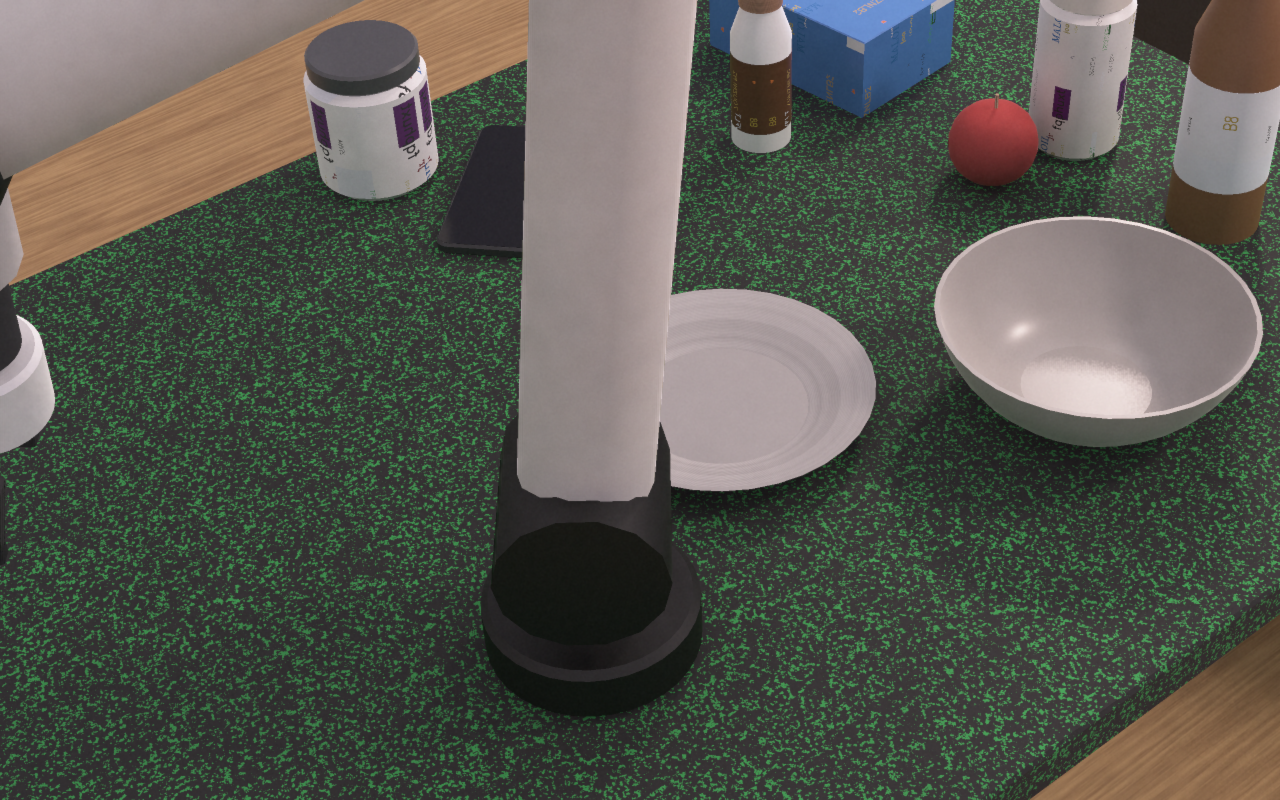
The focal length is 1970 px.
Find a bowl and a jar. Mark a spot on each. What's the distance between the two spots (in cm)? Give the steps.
Bowl: pixel (1097, 328), depth: about 120.6 cm
Jar: pixel (370, 110), depth: about 130.1 cm
Difference across the image: about 48.2 cm
Depth difference = 130.1 - 120.6 = 9.5 cm
Straight-line distance = sqrt(difference across the image^2 + depth difference^2) = sqrt(48.2^2 + 9.5^2) = 49.1 cm
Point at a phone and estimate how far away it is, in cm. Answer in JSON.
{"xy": [489, 197], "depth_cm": 133.8}
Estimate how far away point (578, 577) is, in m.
0.947
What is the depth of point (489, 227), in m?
1.312
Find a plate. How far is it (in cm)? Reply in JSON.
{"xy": [758, 389], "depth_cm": 118.3}
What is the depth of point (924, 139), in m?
1.381
